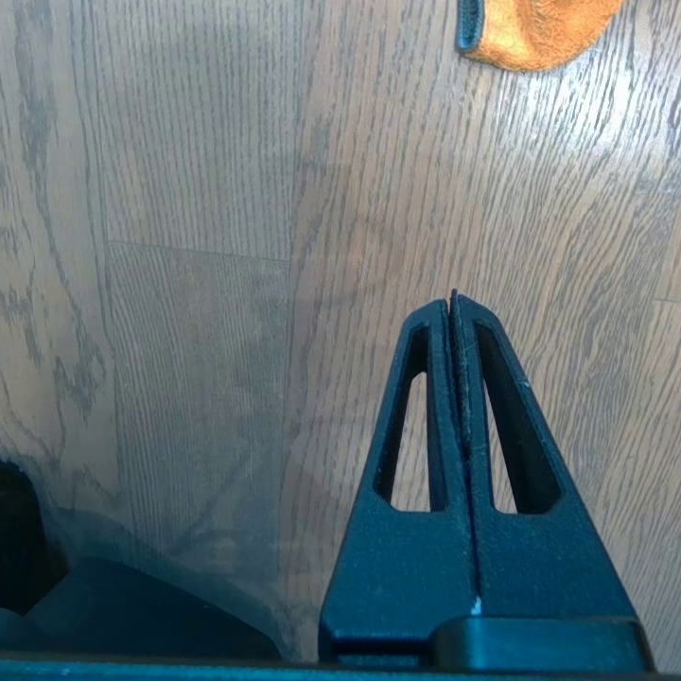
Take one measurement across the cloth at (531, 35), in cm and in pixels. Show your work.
Real span ~ 8.2 cm
Endpoints: (458, 35), (599, 35)
Apparent span = 599 - 458 = 141 px
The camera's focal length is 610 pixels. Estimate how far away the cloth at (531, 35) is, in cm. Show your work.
Depth = focal length * real span / apparent span = 610 * 8.2 / 141 = 35.5 cm
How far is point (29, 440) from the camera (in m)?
0.48
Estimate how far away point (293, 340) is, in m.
0.44
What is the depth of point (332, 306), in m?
0.43
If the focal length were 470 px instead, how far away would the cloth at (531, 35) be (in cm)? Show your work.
Depth = focal length * real span / apparent span = 470 * 8.2 / 141 = 27.3 cm
